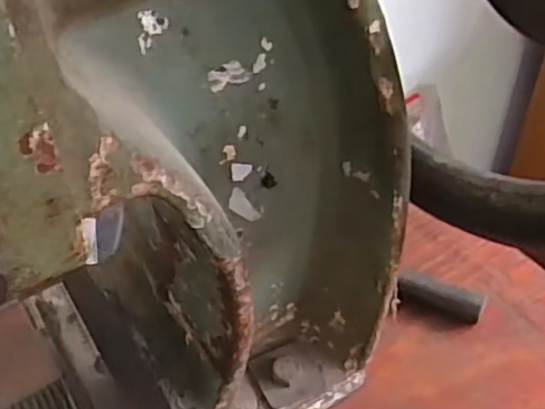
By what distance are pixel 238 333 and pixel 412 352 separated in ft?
0.61

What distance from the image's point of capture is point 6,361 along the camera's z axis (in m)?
0.25

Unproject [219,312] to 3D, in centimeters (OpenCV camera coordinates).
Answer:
(-2.6, 5.3, 31.3)

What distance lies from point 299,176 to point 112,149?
0.557ft

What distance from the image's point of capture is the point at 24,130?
166 mm

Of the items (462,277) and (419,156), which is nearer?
(419,156)

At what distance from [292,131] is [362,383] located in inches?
7.32

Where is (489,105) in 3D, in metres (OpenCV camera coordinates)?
(0.322, -0.143, 1.014)

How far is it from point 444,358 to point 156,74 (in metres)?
0.30

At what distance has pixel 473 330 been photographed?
0.47 meters

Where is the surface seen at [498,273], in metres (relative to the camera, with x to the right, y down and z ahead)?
(0.170, 0.054, 0.502)

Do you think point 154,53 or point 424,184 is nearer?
point 154,53

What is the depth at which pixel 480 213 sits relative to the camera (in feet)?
1.16

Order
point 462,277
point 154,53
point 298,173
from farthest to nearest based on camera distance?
point 462,277 → point 298,173 → point 154,53

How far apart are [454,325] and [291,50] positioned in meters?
0.26

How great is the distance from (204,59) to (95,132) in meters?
0.09

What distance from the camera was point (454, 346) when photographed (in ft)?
1.51

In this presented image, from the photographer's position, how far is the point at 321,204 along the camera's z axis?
0.39m

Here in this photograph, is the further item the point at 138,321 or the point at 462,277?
the point at 462,277

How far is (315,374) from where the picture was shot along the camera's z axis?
411mm

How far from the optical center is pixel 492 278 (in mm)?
500

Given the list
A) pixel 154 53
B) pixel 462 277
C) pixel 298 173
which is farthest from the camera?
pixel 462 277

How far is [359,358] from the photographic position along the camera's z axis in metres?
0.41
